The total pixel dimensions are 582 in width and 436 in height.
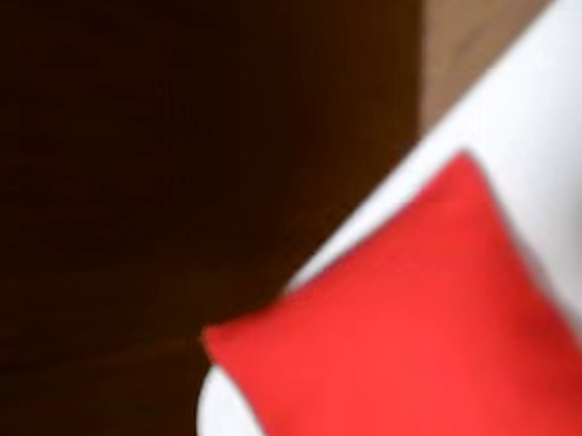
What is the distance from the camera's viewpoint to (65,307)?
421 millimetres

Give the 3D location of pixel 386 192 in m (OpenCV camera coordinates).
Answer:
(0.028, -0.007, 0.216)

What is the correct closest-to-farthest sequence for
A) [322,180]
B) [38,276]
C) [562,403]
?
[562,403]
[38,276]
[322,180]

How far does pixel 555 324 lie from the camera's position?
0.587ft

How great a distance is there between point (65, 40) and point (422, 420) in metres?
0.31

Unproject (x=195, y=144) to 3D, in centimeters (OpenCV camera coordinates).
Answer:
(-6.3, -4.9, 49.9)

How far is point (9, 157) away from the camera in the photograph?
1.276 feet

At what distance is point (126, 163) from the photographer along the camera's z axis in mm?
451

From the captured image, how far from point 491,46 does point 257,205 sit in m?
0.34

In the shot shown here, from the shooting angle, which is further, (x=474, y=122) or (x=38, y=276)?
(x=38, y=276)

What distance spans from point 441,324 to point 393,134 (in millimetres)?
572

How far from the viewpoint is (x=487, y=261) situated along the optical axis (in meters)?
0.19

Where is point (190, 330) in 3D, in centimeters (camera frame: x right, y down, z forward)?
(-6.5, 7.5, 50.6)

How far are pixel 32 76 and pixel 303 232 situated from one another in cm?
27.2

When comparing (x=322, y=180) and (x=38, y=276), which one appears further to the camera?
(x=322, y=180)

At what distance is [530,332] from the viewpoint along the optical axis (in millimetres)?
178

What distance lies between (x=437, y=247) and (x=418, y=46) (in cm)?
62.3

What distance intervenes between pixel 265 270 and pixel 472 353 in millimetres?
395

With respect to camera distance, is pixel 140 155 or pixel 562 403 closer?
pixel 562 403

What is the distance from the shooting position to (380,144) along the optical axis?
0.72 metres

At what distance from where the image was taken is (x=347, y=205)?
2.207 feet

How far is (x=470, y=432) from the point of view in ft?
0.58

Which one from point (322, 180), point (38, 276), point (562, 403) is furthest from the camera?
point (322, 180)
